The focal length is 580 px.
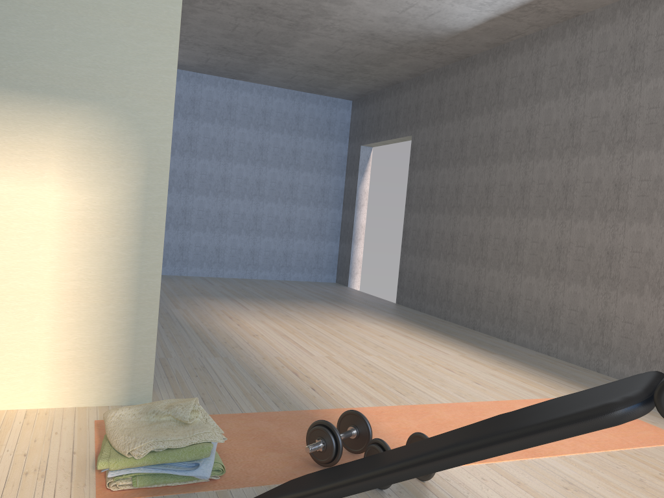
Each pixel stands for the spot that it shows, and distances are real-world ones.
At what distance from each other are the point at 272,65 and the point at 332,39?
143 cm

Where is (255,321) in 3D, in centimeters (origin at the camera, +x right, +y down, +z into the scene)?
(-67, 64, 502)

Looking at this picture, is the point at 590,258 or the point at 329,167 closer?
the point at 590,258

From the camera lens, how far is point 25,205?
245 cm

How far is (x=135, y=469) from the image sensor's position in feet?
6.16

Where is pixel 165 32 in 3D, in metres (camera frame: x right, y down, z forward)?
(-0.76, -0.98, 2.61)

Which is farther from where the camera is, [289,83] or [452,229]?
[289,83]

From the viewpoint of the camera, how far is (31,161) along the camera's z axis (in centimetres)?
245

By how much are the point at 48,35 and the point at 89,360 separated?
1421 millimetres

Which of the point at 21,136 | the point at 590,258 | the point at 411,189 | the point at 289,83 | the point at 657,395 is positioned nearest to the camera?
the point at 657,395

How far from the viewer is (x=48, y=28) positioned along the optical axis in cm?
243

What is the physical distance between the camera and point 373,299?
7269 millimetres

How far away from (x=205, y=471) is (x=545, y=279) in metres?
3.65

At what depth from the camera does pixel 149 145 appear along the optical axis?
263 centimetres

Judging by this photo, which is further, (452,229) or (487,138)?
(452,229)

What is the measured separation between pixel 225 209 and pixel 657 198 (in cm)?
557

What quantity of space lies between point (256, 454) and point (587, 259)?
3198mm

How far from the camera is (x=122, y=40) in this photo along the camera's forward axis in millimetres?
2546

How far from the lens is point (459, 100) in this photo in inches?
240

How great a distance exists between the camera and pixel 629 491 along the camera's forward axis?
7.33 feet

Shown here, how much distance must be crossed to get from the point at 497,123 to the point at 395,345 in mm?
2425

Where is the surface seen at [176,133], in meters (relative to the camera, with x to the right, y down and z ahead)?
(-2.09, -1.56, 7.73)

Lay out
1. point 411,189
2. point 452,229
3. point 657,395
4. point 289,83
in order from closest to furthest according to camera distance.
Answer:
point 657,395 → point 452,229 → point 411,189 → point 289,83
